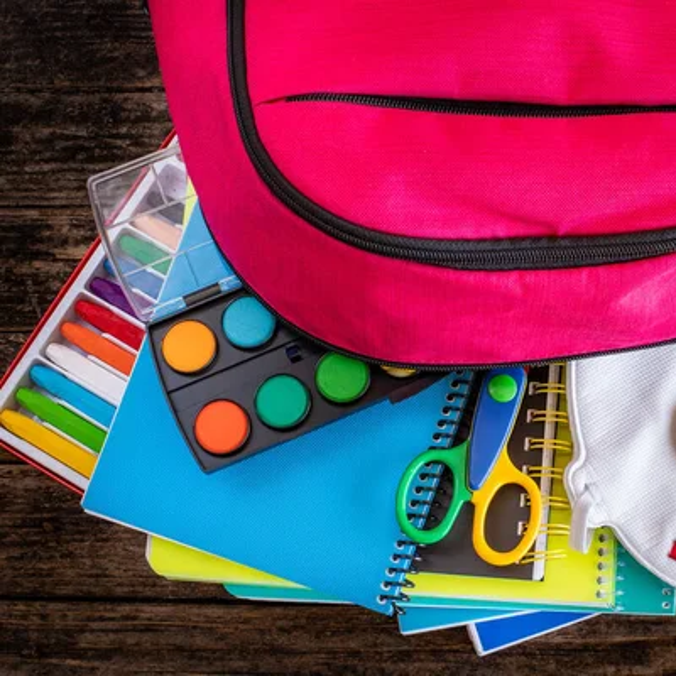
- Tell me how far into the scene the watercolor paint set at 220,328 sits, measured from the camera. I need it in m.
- ~0.621 metres
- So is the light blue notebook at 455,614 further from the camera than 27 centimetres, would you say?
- yes
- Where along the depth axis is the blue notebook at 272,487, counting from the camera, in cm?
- ~62.7 centimetres
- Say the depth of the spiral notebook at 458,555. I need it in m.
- ~0.632 metres
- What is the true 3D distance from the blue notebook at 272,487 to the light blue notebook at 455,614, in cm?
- ~11.4 centimetres
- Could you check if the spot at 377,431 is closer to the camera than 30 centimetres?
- no
